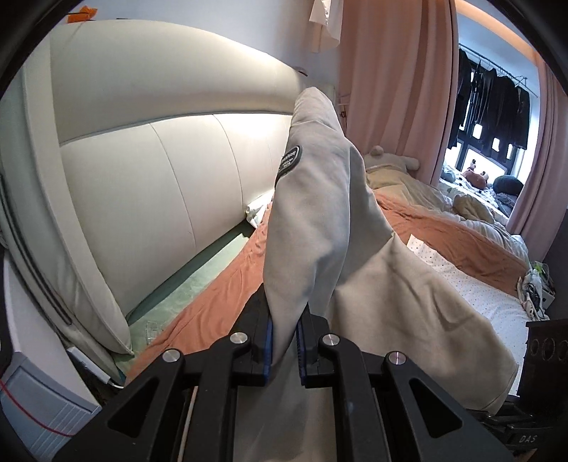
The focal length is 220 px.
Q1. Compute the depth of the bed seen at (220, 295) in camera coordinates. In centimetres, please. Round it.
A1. Maybe 51 centimeters.

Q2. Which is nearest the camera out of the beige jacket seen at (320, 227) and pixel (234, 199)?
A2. the beige jacket seen at (320, 227)

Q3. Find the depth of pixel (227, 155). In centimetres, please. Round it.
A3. Estimated at 55 centimeters.

